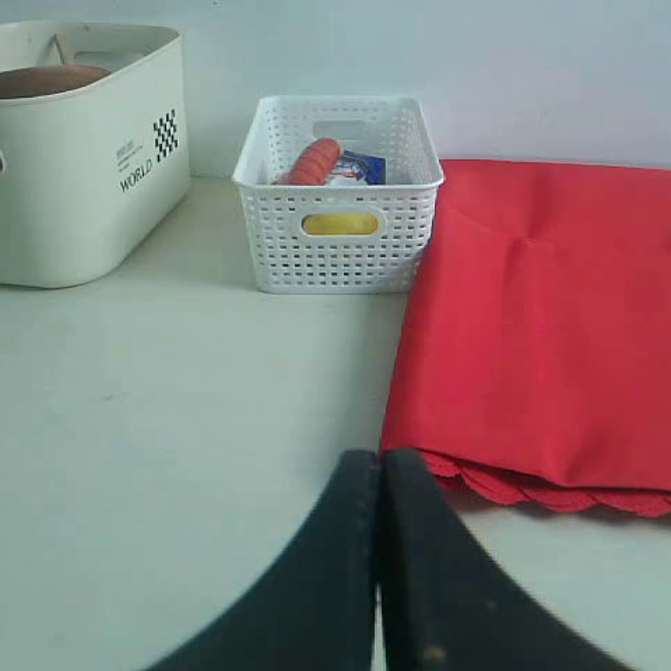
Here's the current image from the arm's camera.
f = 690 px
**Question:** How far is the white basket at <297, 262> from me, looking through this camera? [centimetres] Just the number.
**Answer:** 49.6

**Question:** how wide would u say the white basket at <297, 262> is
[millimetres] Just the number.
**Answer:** 131

